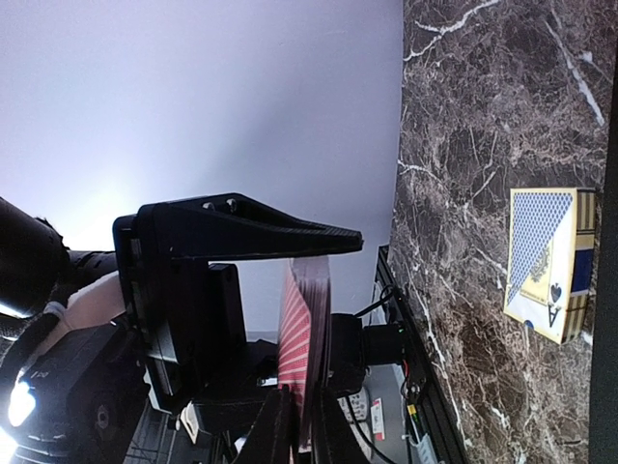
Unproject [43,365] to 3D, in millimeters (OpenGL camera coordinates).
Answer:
(-71, -37, -68)

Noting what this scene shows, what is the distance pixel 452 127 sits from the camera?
0.31 m

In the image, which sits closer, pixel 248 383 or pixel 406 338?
pixel 248 383

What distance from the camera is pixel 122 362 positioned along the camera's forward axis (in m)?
0.09

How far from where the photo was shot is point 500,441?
209 millimetres

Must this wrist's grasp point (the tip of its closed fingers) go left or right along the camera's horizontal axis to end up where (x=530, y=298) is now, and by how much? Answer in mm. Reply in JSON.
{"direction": "right", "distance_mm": 149}

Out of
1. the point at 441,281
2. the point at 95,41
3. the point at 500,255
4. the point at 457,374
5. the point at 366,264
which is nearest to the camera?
the point at 500,255

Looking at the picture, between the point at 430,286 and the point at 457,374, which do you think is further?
the point at 430,286

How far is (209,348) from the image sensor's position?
6.13 inches

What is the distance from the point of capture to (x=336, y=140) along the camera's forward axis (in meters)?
0.53

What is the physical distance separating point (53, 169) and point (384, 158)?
64.3 cm

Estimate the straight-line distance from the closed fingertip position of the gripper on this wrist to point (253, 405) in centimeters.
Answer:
4.9

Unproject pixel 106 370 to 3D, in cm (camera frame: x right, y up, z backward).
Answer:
(-5.7, -4.1, -8.0)

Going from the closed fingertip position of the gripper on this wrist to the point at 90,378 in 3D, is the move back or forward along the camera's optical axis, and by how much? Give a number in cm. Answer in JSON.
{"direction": "back", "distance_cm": 2.3}

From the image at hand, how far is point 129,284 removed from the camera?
129 mm

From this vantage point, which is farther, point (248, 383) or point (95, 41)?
point (95, 41)

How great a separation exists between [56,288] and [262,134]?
1.418 feet

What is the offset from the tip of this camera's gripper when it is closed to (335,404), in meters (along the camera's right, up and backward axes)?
(0.009, 0.006, 0.014)

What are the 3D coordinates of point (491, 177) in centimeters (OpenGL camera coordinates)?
(16.6, 4.8, -25.2)

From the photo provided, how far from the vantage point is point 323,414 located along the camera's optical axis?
0.07 metres

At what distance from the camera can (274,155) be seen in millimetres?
542

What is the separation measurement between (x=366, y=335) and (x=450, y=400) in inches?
6.53

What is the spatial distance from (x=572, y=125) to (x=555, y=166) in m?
0.03

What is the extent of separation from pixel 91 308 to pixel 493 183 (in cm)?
29.2

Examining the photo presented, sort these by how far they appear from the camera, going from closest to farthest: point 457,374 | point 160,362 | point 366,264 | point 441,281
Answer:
point 160,362 → point 457,374 → point 441,281 → point 366,264

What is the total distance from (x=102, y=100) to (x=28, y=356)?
1.843 ft

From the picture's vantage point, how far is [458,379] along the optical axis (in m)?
0.30
